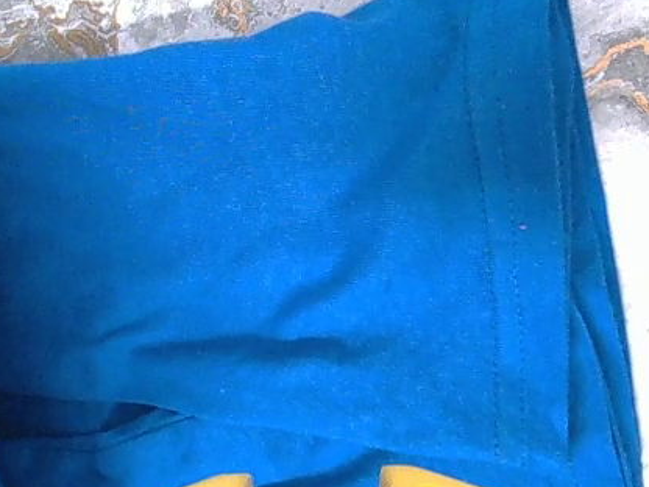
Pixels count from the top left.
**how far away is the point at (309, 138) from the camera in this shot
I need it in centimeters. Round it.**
The camera is 16 cm from the point at (309, 138).

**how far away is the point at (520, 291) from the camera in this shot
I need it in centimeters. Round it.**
The camera is 15 cm from the point at (520, 291).

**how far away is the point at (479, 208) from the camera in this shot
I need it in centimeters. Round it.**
The camera is 15 cm from the point at (479, 208).

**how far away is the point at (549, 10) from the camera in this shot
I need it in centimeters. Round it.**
The camera is 14 cm from the point at (549, 10).

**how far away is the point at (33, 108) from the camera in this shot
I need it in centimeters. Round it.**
The camera is 18 cm from the point at (33, 108).

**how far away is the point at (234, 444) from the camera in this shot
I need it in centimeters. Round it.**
The camera is 19 cm from the point at (234, 444).

